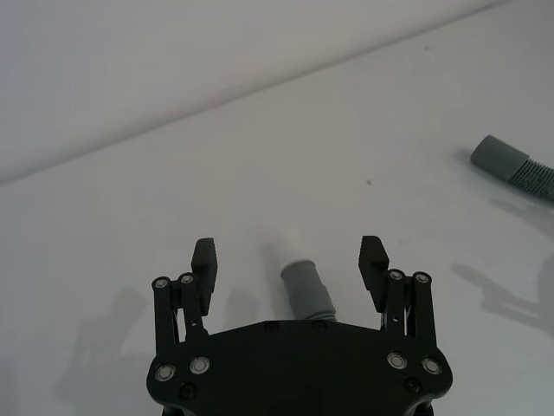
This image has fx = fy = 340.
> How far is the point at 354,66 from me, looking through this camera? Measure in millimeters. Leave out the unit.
421
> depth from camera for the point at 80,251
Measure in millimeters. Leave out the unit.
217
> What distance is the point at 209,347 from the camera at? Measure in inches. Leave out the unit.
4.2
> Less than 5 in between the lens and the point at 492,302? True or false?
false
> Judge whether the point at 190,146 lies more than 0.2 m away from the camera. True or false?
true
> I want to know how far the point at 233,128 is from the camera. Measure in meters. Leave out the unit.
0.313
